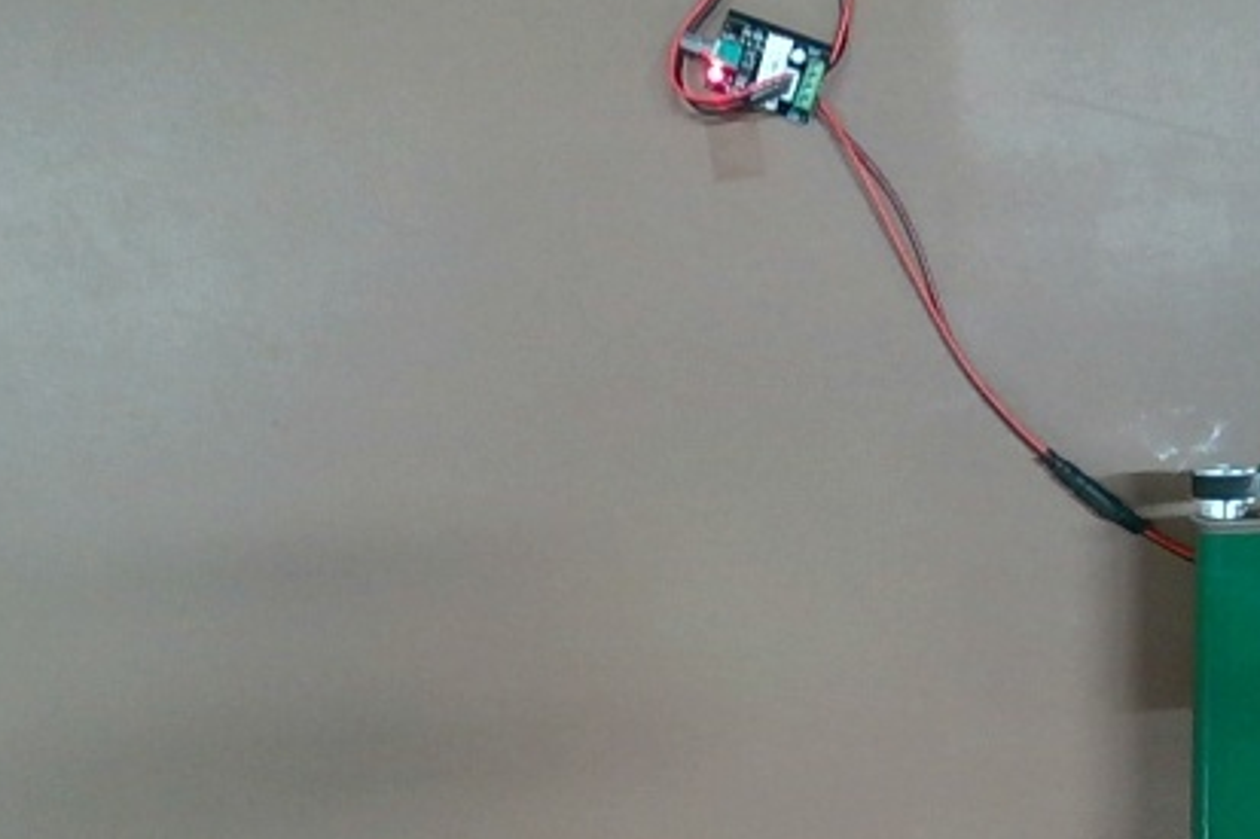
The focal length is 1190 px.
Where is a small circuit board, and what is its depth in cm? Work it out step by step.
Location: (755, 53)
Opposite edges: (714, 48), (820, 86)
Size in pixels = √((820 - 714)² + (86 - 48)²) = 113 px
True size ≈ 4.9 cm
Distance = focal length · true size / size in pixels = 1190 · 4.9 / 113 = 51.6 cm
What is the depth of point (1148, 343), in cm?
54.7
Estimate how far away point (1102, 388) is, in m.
0.552
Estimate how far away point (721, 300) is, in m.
0.548
